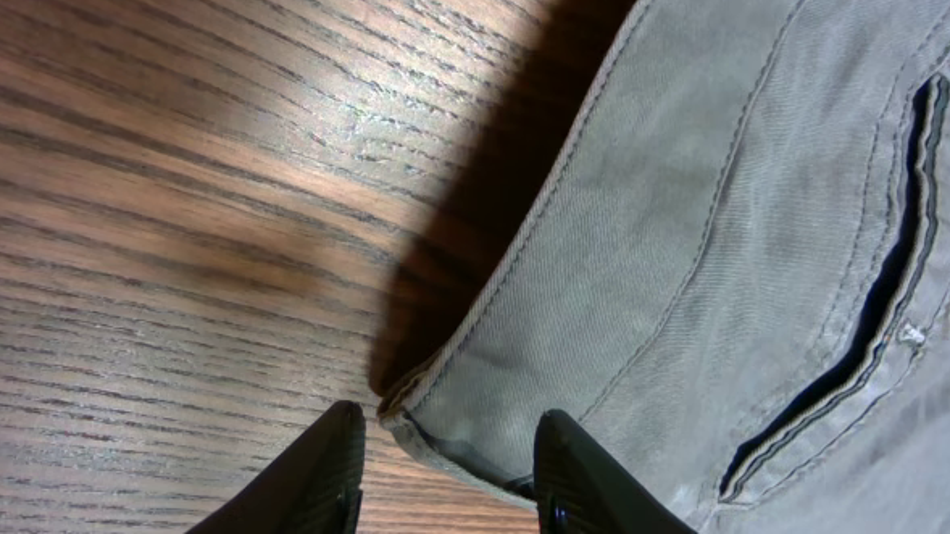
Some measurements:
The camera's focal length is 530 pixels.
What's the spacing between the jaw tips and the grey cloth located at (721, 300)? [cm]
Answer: 10.9
